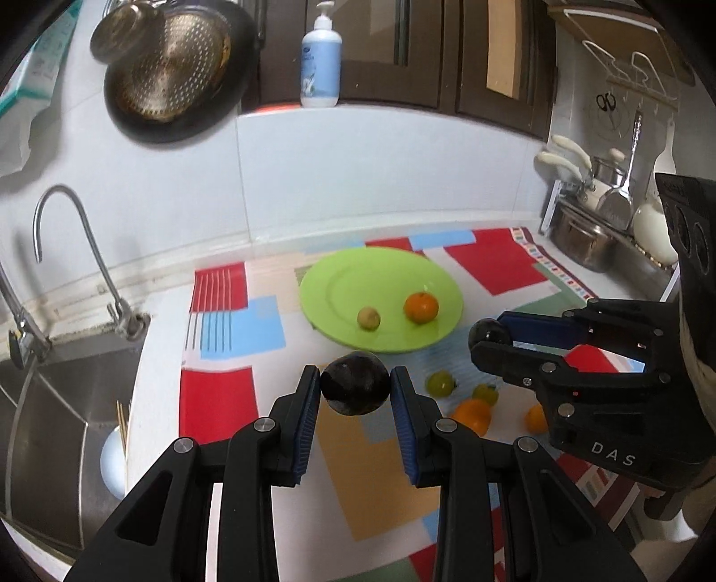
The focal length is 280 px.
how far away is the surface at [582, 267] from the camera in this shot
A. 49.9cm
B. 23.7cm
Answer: A. 49.9cm
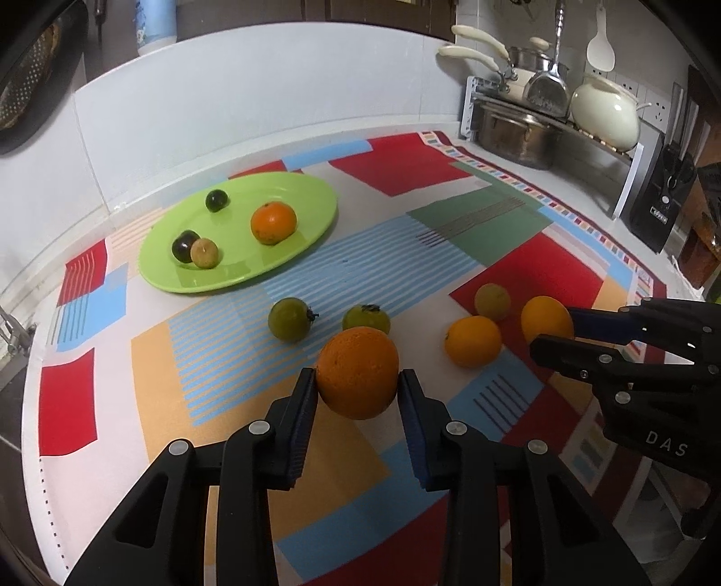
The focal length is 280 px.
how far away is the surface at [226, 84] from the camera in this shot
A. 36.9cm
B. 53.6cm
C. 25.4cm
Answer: C. 25.4cm
